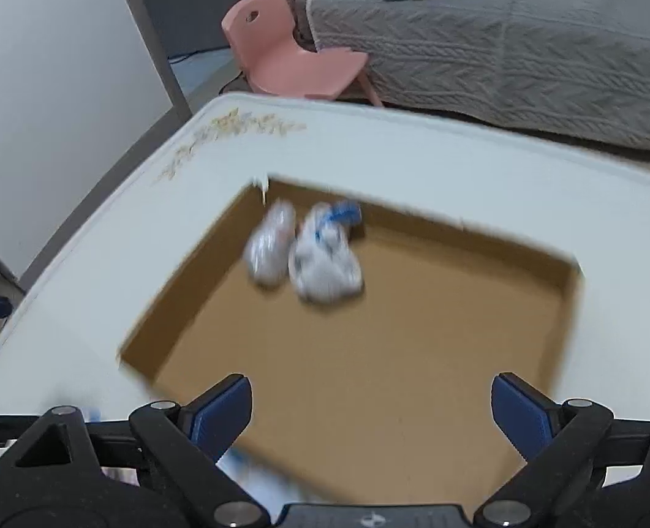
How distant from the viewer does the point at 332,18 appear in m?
1.152

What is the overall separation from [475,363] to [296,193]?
0.232 metres

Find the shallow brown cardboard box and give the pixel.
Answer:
(562, 323)

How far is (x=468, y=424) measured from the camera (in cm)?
29.9

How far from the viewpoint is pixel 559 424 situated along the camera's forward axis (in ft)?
0.279

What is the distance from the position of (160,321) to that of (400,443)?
226 millimetres

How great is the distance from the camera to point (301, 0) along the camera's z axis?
1163 millimetres

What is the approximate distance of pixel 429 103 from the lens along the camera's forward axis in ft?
3.979

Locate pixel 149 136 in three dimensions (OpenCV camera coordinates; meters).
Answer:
(-0.624, -0.446, 1.492)

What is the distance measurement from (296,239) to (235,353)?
0.379 feet

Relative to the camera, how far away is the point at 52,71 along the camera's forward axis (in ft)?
3.601

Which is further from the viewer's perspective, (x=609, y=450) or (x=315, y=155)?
(x=315, y=155)

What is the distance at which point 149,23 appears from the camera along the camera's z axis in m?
1.308

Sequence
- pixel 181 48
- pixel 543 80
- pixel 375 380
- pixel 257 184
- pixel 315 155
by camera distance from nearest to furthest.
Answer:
pixel 375 380 < pixel 257 184 < pixel 315 155 < pixel 543 80 < pixel 181 48

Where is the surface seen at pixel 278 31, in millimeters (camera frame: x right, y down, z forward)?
(-140, -641, 1151)

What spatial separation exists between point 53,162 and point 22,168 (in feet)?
0.355

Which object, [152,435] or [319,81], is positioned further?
[319,81]

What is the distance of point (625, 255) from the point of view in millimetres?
352
